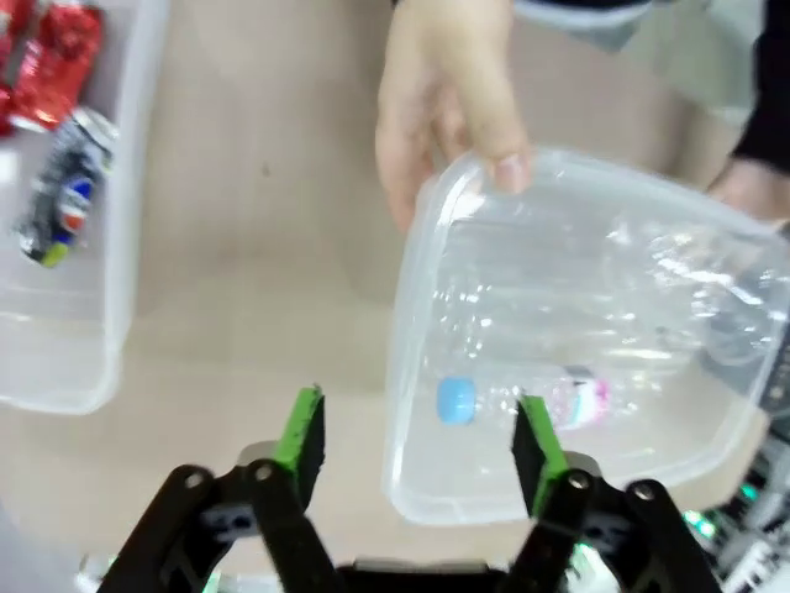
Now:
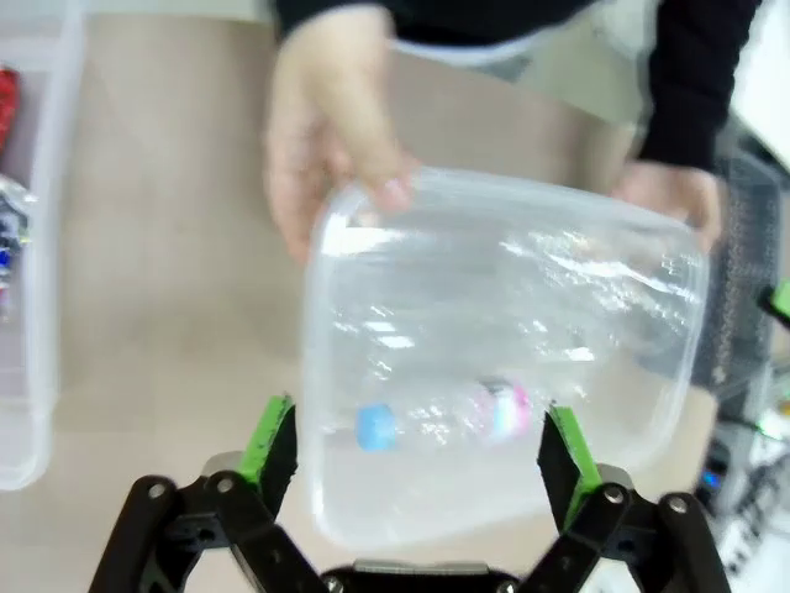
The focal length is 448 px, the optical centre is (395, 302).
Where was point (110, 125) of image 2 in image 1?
[198, 59]
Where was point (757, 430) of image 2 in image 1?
out of view
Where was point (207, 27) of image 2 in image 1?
out of view
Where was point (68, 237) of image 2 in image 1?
[149, 168]
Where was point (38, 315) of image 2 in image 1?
[114, 241]
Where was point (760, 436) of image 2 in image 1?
out of view
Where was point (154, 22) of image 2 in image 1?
out of view
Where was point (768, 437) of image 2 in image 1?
out of view
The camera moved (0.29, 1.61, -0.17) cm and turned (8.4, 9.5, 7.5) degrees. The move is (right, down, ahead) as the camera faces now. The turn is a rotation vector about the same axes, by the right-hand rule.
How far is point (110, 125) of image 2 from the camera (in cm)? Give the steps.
In image 1: (198, 59)
Lens distortion: too large to triangulate
Depth ≈ 27.1 cm
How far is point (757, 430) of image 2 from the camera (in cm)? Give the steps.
In image 1: out of view, so can't triangulate
Depth ≈ 133.6 cm
